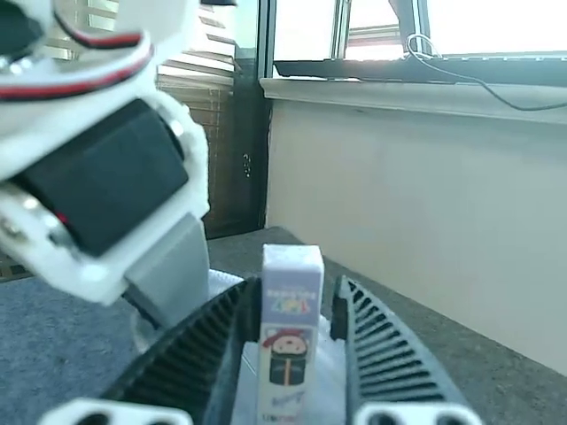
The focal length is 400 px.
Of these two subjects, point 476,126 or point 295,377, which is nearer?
point 295,377

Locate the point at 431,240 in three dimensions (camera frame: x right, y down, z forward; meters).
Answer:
(0.171, 0.034, 0.494)

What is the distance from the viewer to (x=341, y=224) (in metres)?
0.614

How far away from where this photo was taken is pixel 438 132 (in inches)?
18.22

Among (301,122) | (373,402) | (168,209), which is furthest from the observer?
(301,122)

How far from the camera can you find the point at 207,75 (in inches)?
26.16

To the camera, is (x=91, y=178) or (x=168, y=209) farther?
(x=168, y=209)

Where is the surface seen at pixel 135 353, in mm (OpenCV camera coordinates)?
(-157, 140, 398)

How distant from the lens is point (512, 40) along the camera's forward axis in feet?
2.333

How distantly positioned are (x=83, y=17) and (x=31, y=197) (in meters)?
0.561

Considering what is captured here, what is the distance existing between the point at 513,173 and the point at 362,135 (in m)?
0.204

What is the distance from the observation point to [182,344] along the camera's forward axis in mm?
93

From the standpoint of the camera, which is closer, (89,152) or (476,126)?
(89,152)

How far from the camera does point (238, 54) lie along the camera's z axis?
688 mm

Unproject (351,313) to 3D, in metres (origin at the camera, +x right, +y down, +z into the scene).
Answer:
(0.015, 0.027, 0.107)

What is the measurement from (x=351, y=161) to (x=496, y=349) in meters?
0.296

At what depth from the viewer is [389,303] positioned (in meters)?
0.519

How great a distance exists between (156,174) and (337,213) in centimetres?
52.4

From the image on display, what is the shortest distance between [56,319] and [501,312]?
49.5cm

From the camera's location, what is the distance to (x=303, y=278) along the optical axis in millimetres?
111

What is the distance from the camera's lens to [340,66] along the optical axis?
0.512 meters

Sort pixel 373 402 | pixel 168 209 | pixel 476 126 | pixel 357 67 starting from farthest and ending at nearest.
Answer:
pixel 357 67, pixel 476 126, pixel 168 209, pixel 373 402

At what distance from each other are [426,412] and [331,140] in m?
0.549
